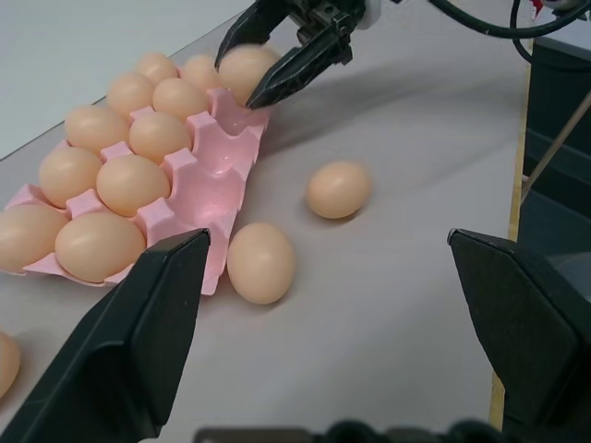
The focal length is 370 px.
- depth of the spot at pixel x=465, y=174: 0.28m
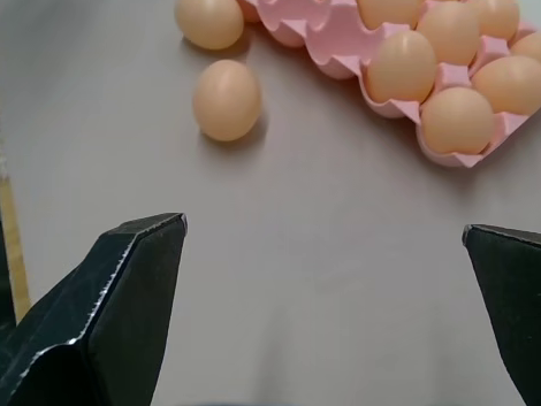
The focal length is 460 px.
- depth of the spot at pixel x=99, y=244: 0.07m
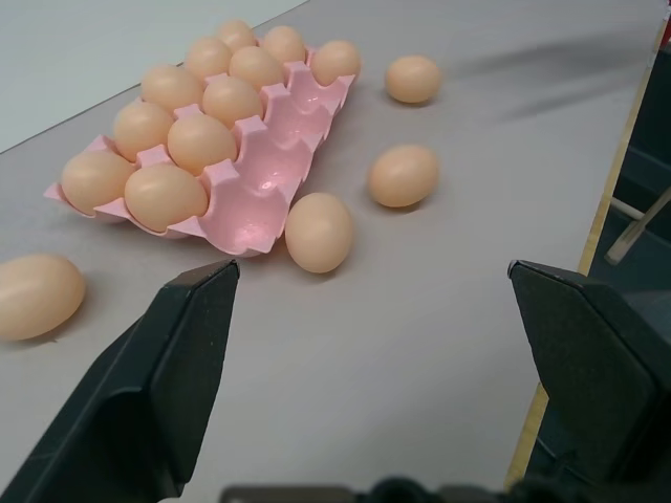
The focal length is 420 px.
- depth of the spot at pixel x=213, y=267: 0.09m
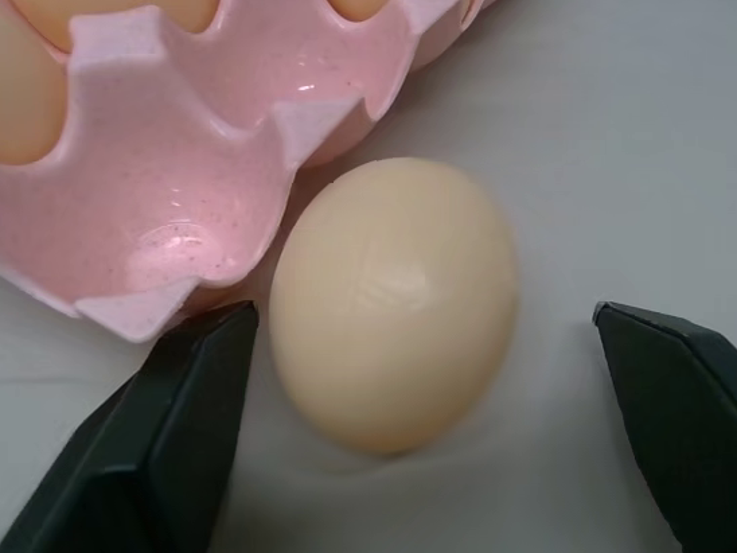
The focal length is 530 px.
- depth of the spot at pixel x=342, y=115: 0.09m
